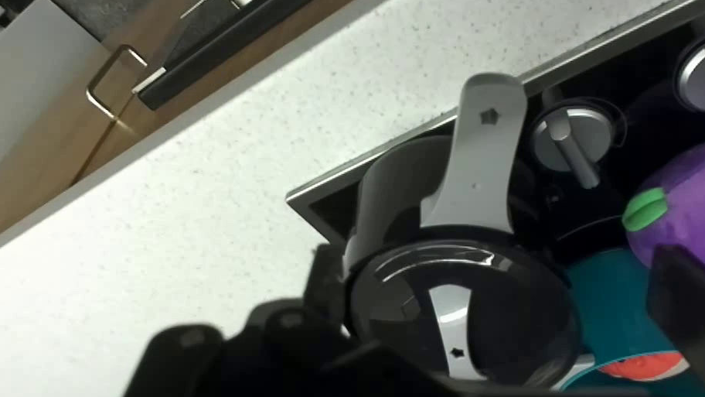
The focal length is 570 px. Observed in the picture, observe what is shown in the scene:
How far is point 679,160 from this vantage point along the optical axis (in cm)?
27.4

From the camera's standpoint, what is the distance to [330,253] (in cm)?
14.9

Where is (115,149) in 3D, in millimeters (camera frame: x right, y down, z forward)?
(-203, -42, 500)

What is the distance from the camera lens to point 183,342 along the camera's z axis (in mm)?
108

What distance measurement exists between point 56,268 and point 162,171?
0.517ft

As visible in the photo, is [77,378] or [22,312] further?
[77,378]

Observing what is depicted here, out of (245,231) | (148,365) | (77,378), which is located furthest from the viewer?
(77,378)

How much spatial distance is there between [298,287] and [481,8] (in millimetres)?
255

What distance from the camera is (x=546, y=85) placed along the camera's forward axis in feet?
0.90

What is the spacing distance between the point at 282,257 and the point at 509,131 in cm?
23.8

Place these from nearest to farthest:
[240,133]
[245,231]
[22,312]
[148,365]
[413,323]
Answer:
[148,365] < [413,323] < [240,133] < [245,231] < [22,312]

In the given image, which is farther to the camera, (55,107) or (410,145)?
(55,107)

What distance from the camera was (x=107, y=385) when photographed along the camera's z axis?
23.17 inches

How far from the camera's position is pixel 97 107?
0.68 meters

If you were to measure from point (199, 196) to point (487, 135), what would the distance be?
22.1 cm

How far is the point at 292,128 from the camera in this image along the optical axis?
31.9 centimetres

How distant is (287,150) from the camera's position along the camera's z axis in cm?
33.2

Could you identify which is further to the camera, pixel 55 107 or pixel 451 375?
pixel 55 107

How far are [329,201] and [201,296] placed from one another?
16.5 centimetres

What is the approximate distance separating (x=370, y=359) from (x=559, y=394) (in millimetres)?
32

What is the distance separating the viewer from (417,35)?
26.9 centimetres

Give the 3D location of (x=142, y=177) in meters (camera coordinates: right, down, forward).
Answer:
(-0.131, -0.013, 0.362)

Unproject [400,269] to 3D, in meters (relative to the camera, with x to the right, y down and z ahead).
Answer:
(0.021, 0.030, 0.239)
